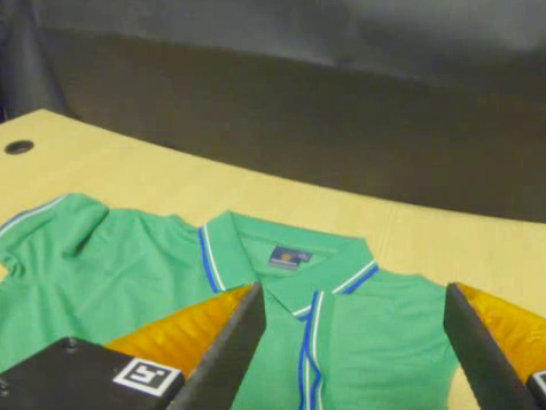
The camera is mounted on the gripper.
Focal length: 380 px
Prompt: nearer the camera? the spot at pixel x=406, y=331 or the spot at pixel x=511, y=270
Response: Pretty sure it's the spot at pixel x=406, y=331.

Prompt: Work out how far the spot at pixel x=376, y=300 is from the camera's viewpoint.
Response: Roughly 0.31 m.

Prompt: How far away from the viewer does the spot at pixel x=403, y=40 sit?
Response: Roughly 0.32 m from the viewpoint.

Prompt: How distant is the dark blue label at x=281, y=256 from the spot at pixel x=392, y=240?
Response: Estimated: 0.13 m.

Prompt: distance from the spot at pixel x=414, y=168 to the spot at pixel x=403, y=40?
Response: My estimate is 0.17 m.

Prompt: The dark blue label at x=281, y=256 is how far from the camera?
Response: Somewhere near 0.36 m.

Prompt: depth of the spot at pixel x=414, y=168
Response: I'd estimate 0.42 m.

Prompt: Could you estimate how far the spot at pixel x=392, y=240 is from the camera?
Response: 0.39 m, roughly.

